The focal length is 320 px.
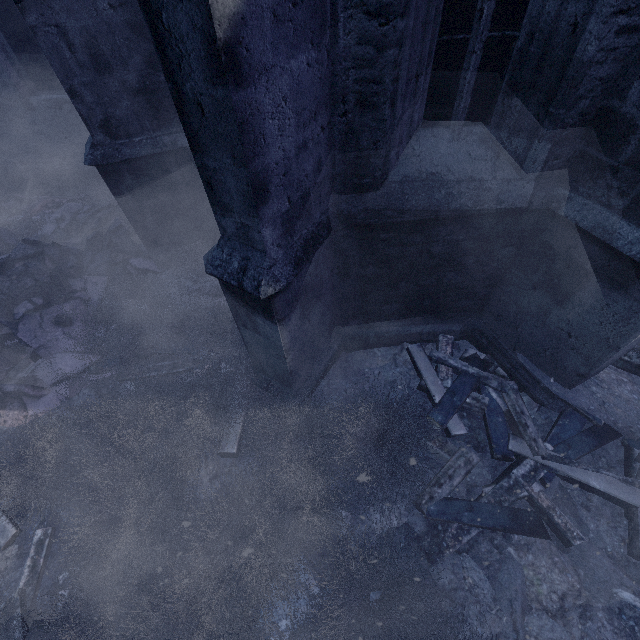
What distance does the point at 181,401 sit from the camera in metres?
4.04

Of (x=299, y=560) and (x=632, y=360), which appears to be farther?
(x=632, y=360)

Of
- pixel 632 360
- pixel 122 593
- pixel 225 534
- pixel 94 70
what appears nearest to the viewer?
pixel 122 593

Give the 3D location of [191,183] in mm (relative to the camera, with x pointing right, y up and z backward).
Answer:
(-1926, 2046, -4797)

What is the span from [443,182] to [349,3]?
1.59 metres

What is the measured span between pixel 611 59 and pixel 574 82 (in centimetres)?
24

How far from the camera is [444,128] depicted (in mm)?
3055

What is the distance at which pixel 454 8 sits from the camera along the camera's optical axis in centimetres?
242

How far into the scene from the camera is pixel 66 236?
625 cm

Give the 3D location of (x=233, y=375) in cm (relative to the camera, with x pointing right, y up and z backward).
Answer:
(-121, -78, -447)

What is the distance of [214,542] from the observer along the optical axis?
3195mm

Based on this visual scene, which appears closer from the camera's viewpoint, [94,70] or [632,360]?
[94,70]

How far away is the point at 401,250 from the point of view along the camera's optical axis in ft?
11.3

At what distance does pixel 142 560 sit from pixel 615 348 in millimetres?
5069

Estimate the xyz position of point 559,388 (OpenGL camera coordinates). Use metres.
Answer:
(2.80, -0.80, -3.75)

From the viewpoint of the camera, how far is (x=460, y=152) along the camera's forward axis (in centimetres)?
306

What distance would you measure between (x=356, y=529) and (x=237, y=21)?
4058mm

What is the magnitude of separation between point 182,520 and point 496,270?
15.1 ft

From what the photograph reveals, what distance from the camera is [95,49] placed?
3.50 meters

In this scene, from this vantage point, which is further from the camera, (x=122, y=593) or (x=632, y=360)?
(x=632, y=360)

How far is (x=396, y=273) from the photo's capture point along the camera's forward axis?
12.3 feet

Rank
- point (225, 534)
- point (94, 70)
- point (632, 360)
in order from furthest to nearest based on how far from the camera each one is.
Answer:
point (632, 360) > point (94, 70) > point (225, 534)

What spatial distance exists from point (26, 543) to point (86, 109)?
16.4ft
